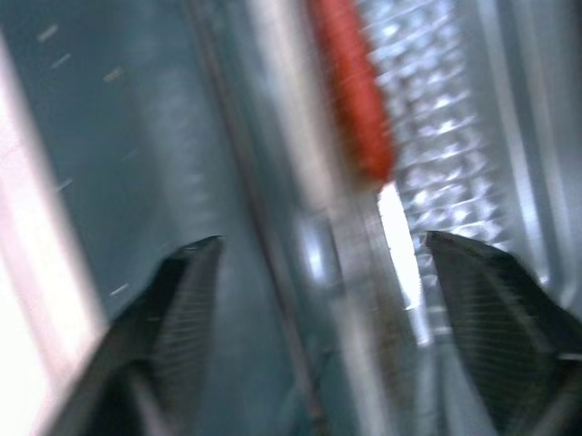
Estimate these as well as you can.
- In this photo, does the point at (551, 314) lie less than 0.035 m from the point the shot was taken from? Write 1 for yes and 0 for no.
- 0
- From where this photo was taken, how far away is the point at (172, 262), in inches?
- It's about 2.9 in away.
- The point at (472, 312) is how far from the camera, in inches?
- Roughly 3.0 in.
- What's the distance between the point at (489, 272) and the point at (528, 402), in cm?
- I'd say 2.3 cm.
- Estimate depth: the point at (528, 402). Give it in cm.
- It's 6.0 cm away.
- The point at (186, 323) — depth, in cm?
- Roughly 6.9 cm from the viewpoint.
